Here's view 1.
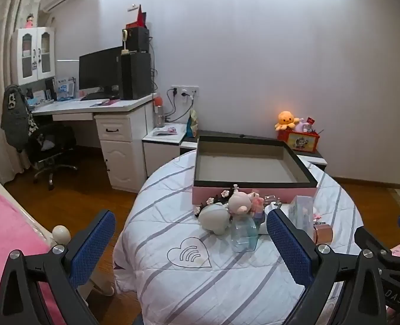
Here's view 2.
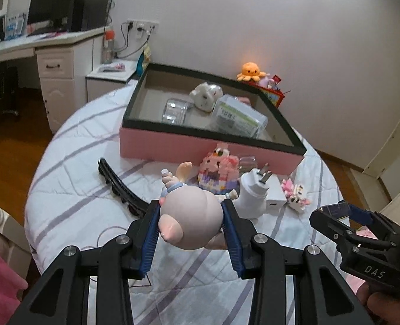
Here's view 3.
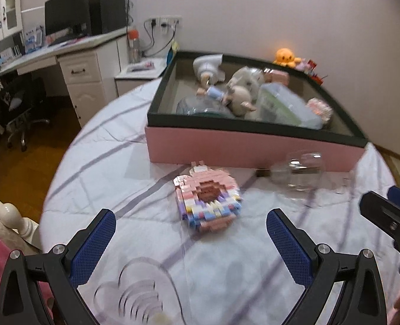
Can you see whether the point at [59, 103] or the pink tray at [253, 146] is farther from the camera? The point at [59, 103] lies farther out.
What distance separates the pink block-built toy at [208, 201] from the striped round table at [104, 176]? Best guess: 4 in.
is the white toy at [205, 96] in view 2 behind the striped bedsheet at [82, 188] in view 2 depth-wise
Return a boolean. True
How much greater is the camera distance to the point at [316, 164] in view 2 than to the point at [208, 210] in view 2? Roughly 10 in.
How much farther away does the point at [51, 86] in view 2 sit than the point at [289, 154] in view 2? Depth difference is 20 in.
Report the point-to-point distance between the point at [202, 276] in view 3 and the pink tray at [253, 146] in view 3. Around 5 in, point to point.
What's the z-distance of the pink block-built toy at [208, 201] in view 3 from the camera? Around 6 in.
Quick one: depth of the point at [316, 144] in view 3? About 7 in.
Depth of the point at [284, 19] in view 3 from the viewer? It's roughly 35 in from the lens.
